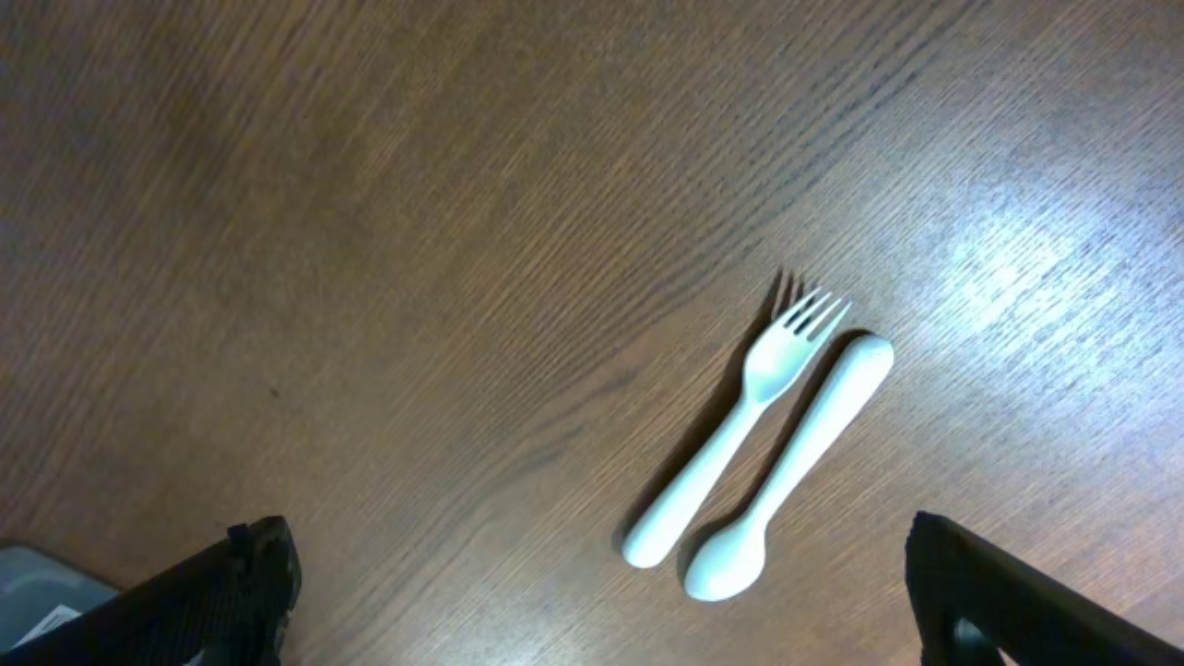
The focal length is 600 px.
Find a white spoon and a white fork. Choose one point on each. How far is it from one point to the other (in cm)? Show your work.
White spoon: at (729, 557), depth ≈ 29.1 cm
White fork: at (783, 350), depth ≈ 25.4 cm
Difference in the image plane ≈ 10.3 cm
Depth difference = 29.1 − 25.4 = 3.7 cm
Total distance = √(difference in the image plane² + depth difference²) = √(10.3² + 3.7²) = 10.9 cm
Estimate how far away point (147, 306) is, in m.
0.254
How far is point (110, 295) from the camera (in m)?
0.252
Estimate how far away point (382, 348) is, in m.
0.260
